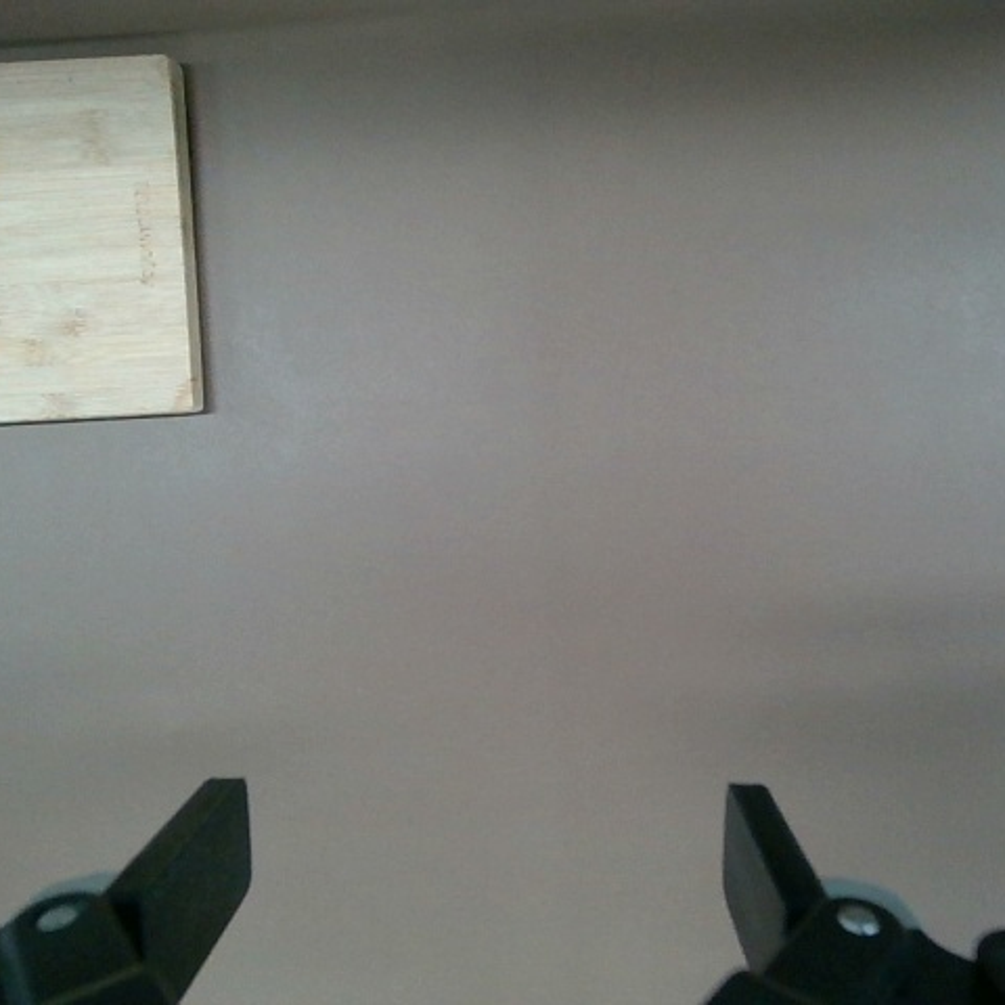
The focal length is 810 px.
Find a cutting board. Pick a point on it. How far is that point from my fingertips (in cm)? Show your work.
Where the fingertips would meet: pixel (496, 800), depth ≈ 16.4 cm
Cutting board: pixel (76, 220), depth ≈ 55.2 cm
Forward = object depth − fingertip depth = 55.2 − 16.4 = 38.8 cm
Right of the fingertips ≈ -31.4 cm
Down from the fingertips ≈ -25.6 cm
Total distance = √(forward² + right² + down²) = √(38.8² + (-31.4)² + (-25.6)²) = 56.1 cm
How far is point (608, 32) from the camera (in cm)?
54.2
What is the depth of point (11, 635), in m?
0.583
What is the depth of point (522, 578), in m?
0.565
